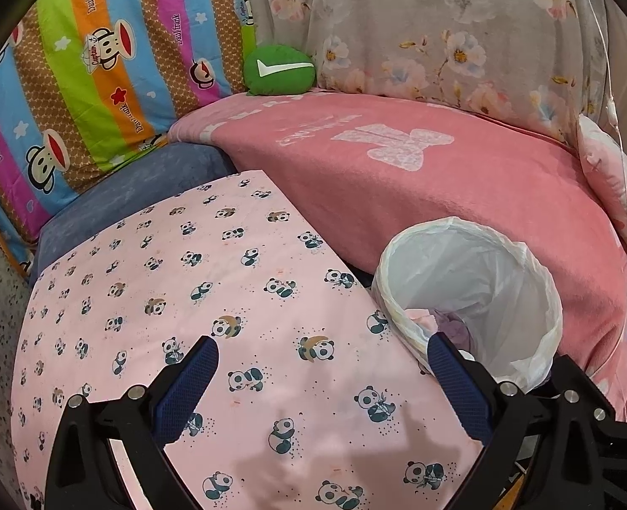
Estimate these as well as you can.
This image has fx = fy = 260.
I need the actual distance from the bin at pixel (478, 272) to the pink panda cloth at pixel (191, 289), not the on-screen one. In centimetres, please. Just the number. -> 42.6
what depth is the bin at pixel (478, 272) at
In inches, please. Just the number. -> 14.1
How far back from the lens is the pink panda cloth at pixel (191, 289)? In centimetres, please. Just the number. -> 30.6
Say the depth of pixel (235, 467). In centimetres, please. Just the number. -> 15.7
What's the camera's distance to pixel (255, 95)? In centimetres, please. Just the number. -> 104.8
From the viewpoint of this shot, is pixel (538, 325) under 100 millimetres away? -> Nope.
